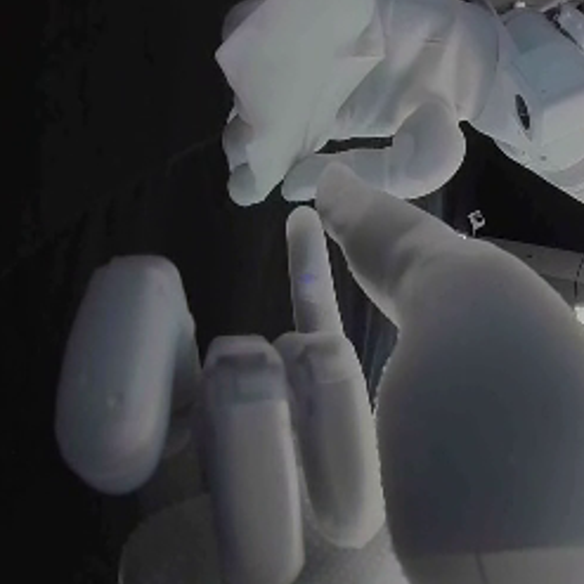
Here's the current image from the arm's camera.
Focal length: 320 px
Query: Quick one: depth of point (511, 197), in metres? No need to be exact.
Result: roughly 2.2 meters
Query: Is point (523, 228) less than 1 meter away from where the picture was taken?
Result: no
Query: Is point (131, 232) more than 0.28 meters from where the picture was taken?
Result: yes
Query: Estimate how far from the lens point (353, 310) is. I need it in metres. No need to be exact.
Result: roughly 1.4 meters
